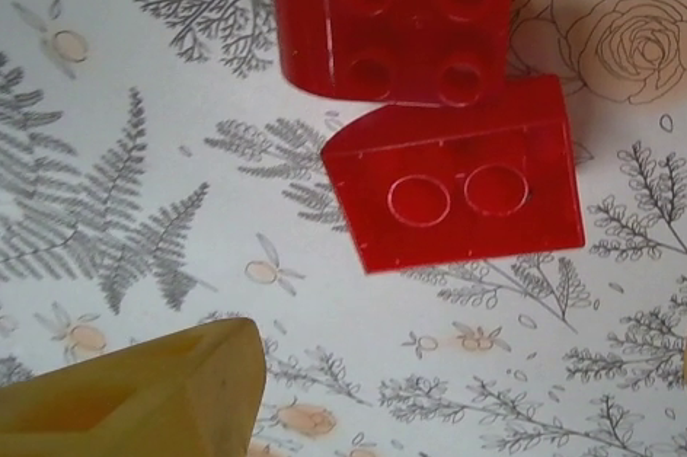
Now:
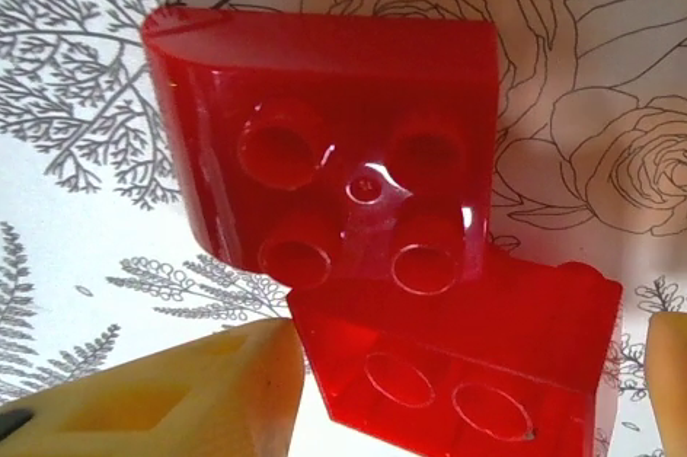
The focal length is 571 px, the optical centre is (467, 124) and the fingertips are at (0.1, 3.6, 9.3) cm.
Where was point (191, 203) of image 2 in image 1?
[289, 44]
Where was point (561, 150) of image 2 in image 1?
[559, 28]
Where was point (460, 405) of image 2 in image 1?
[471, 197]
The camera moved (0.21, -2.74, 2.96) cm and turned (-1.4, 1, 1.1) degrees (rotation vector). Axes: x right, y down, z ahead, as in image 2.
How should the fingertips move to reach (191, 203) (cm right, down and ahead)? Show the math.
In image 1: (289, 44)
Lens distortion: small
Corrected for the turn = (289, 44) rotated by (1.4, -1, -1.1) degrees = (276, 33)
Shift in y = 33 - 203 = -170 px
Pixels from centre = 33 - 124 = -91 px
Depth = (focal length * move down - pixels from centre * move ahead) / shift = (571 * (-2.74) - (-91) * 2.96) / (-170) = (-1564.54 - (-269.36)) / (-170) = -1295.18 / (-170) = 7.6 cm
Right of the camera = (x - centre x) * depth / focal length = (191 - 467) * 7.6 / 571 = -3.7 cm
Down from the camera = (y - centre y) * depth / focal length = (203 - 124) * 7.6 / 571 = 1.1 cm
Offset = (right, down, depth) - fingertips = (-3.7, 1.1, 7.6) - (0.1, 3.6, 9.3) = (-3.8, -2.5, -1.7) cm
Between the fingers? no
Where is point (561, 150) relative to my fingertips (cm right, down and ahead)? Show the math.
In image 1: (559, 28)
Lens distortion: small
Corrected for the turn = (559, 28) rotated by (1.4, -1, -1.1) degrees = (547, 12)
Shift in y = 12 - 150 = -138 px
Pixels from centre = 12 - 124 = -112 px
Depth = (focal length * move down - pixels from centre * move ahead) / shift = (571 * (-2.74) - (-112) * 2.96) / (-138) = (-1564.54 - (-331.52)) / (-138) = -1233.02 / (-138) = 8.9 cm
Right of the camera = (x - centre x) * depth / focal length = (561 - 467) * 8.9 / 571 = 1.5 cm
Down from the camera = (y - centre y) * depth / focal length = (150 - 124) * 8.9 / 571 = 0.4 cm
Offset = (right, down, depth) - fingertips = (1.5, 0.4, 8.9) - (0.1, 3.6, 9.3) = (1.4, -3.2, -0.4) cm
Between the fingers? no
